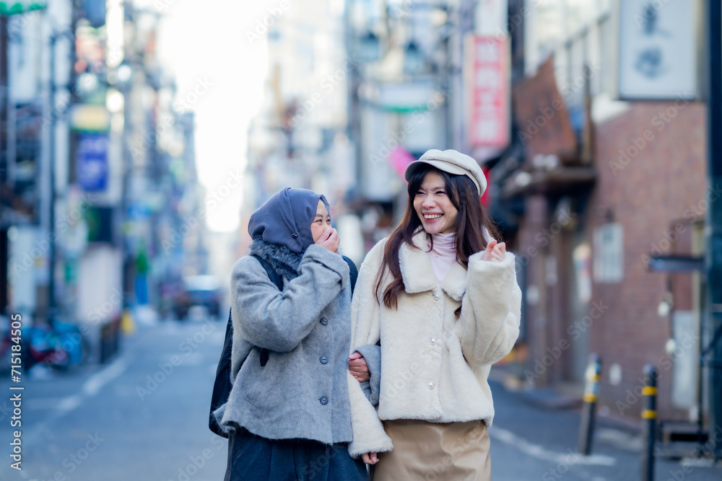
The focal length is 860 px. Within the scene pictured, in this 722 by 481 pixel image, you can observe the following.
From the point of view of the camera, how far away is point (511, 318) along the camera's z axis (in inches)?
130

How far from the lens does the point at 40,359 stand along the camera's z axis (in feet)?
55.6

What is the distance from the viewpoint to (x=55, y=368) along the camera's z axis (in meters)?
17.5

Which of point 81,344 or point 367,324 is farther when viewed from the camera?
point 81,344

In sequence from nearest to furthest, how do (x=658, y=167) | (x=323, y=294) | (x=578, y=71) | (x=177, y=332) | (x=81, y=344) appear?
(x=323, y=294) → (x=658, y=167) → (x=578, y=71) → (x=81, y=344) → (x=177, y=332)

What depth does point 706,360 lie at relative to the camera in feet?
26.5

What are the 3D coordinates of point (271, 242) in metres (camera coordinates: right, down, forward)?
(-0.34, 0.01, 3.28)

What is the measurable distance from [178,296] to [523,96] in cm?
3235

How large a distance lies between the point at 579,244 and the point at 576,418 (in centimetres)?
386

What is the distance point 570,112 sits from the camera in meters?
14.7

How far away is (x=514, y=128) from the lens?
1806 centimetres

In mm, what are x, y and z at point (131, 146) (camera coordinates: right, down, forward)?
(-12636, -5174, 47656)

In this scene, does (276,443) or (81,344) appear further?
(81,344)

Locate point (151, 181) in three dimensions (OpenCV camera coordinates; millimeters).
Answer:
(-12630, -3565, 52062)

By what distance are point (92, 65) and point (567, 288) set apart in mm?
16599

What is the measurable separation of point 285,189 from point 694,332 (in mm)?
8217

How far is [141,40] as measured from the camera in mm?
52969

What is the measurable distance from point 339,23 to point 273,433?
183 ft

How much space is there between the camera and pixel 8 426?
10836 millimetres

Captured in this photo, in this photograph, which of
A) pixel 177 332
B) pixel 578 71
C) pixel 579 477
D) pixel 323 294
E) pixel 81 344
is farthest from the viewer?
pixel 177 332

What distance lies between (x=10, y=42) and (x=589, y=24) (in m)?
14.7

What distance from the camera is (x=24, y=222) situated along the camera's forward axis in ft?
65.9

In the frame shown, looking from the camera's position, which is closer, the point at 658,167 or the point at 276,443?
the point at 276,443
